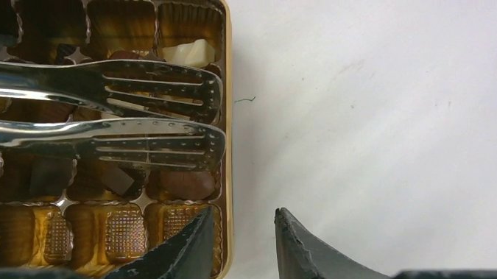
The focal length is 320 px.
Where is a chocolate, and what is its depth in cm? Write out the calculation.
Position in the image: (191, 185)
Edge pixels: (160, 184), (215, 186)
Span in the image = √((215 - 160)² + (186 - 184)²) = 55 px
Physical span ≈ 3.5 cm
Depth = focal length × physical span / span in the image = 320 × 3.5 / 55 = 20.4 cm
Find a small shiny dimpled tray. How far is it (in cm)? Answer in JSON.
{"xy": [34, 211], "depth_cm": 19.4}
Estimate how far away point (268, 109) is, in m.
0.246
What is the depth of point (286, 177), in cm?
23.7
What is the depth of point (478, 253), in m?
0.234
